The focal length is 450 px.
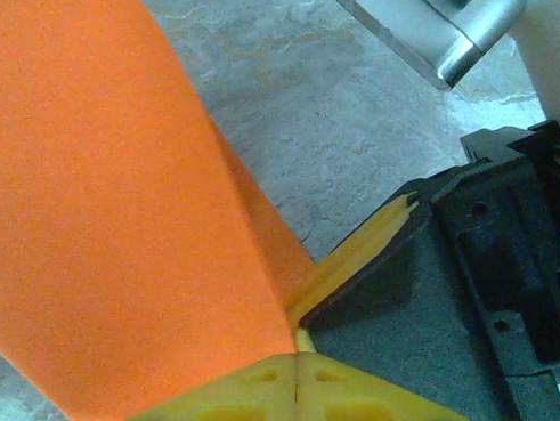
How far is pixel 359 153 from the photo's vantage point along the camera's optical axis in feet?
0.63

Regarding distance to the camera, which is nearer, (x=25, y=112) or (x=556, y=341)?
(x=556, y=341)

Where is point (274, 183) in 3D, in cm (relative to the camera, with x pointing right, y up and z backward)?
(-0.2, 1.0, -17.0)

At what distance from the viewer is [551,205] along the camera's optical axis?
3.58 inches

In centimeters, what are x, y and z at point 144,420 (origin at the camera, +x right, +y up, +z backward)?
(-2.0, -3.1, -6.6)

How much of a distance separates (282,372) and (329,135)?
12.2cm

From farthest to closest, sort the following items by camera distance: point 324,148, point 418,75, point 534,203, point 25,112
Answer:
point 418,75
point 324,148
point 25,112
point 534,203

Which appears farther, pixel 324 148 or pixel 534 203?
pixel 324 148

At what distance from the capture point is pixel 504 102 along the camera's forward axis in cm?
24.9

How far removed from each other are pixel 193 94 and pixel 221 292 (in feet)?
0.22

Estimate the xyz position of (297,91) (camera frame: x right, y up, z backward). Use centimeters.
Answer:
(0.7, 4.7, -17.9)

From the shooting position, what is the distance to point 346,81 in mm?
192

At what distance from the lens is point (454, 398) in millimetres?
94

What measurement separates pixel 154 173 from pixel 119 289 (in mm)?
37

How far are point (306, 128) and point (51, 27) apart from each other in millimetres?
94

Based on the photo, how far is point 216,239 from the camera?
148mm

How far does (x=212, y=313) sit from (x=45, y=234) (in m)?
0.05

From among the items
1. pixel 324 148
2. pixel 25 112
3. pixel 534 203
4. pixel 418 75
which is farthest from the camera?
pixel 418 75

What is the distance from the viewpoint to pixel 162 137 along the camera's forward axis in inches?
5.66

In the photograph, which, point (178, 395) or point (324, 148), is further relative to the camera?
point (324, 148)

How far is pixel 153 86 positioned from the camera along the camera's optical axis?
0.475 feet

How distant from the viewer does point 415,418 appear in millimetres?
65

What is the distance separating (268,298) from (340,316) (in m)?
0.06
